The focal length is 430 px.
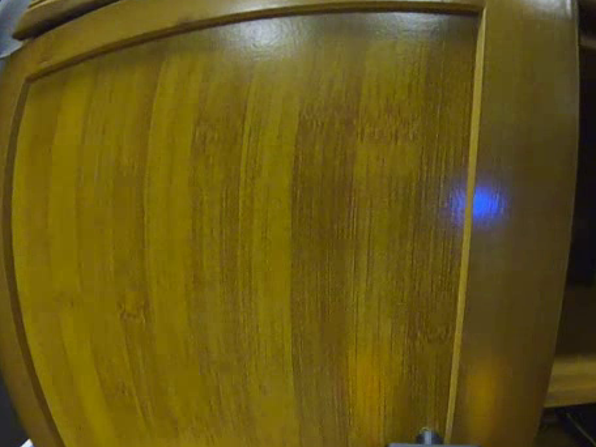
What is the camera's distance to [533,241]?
0.374 ft

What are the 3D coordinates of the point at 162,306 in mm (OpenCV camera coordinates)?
(-55, 34, 159)

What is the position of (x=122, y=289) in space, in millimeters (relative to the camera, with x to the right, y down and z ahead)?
(-75, 26, 164)

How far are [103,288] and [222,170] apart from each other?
7.8 centimetres

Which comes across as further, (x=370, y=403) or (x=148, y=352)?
(x=148, y=352)

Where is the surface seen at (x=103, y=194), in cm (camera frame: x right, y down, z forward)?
(-8.3, -1.8, 16.4)

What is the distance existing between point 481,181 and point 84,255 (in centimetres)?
16.1

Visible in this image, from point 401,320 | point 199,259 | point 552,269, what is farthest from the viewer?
point 199,259

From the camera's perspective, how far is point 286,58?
13.9 cm

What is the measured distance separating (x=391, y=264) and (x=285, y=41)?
0.10 meters

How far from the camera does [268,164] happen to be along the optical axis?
0.471 ft

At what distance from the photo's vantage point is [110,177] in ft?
0.54

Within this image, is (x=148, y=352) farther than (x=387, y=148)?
Yes

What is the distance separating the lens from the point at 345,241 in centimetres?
13.8

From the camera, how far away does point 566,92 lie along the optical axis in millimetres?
108

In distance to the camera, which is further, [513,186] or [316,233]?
[316,233]

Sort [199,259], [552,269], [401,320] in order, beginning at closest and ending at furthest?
1. [552,269]
2. [401,320]
3. [199,259]

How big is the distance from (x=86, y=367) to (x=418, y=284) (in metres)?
0.16

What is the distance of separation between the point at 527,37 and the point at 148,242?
0.16m

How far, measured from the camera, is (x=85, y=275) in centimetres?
17.0

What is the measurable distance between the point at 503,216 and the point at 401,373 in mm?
70

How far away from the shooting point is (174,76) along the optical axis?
0.15 m

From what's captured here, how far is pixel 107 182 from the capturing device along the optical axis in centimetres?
16.4
